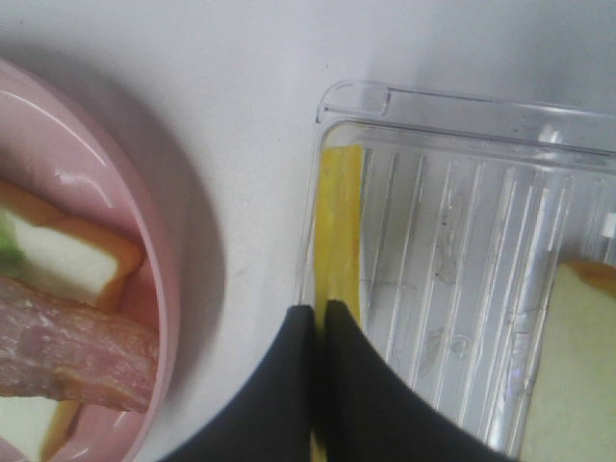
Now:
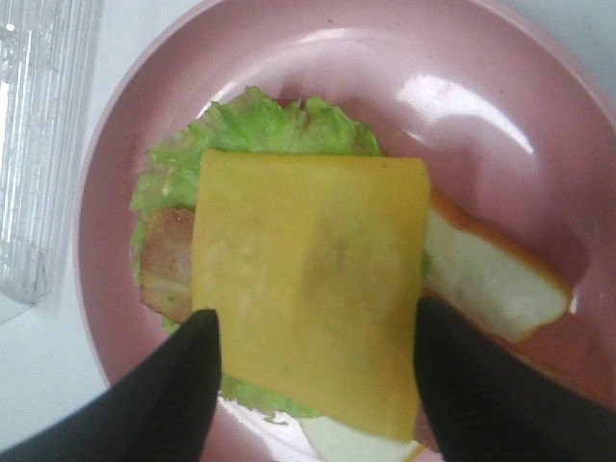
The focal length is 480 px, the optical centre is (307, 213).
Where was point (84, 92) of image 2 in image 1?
out of view
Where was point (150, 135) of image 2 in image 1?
out of view
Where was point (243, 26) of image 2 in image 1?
out of view
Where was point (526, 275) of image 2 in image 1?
[88, 251]
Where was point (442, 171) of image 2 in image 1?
[39, 184]
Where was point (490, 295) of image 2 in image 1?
[69, 271]
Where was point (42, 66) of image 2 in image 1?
out of view
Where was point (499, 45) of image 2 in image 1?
[24, 87]
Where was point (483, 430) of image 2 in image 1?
on the gripper
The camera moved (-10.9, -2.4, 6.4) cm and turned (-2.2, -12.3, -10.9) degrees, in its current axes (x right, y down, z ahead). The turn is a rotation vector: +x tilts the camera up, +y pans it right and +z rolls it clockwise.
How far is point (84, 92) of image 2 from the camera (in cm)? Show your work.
Match in image 1: out of view, so can't triangulate
Estimated depth: about 22.9 cm
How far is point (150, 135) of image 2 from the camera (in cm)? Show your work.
Match in image 1: out of view, so can't triangulate
Estimated depth: about 19.5 cm
